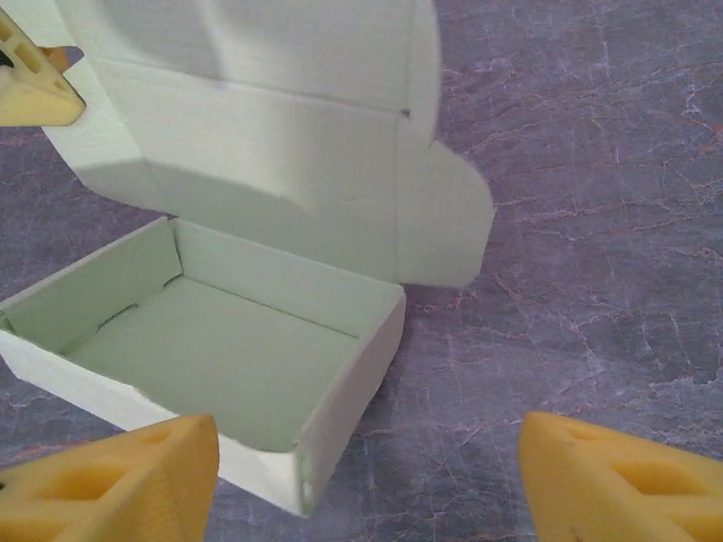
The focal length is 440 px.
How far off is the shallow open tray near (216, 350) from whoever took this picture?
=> The depth is 23.8 centimetres.
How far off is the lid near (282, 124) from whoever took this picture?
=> The depth is 16.5 centimetres.
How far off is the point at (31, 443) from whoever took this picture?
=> The depth is 25.5 centimetres.
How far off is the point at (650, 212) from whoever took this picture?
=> The depth is 24.6 centimetres.
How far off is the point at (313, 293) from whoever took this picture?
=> The depth is 24.3 centimetres.
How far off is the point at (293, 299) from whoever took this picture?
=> The depth is 25.2 centimetres.
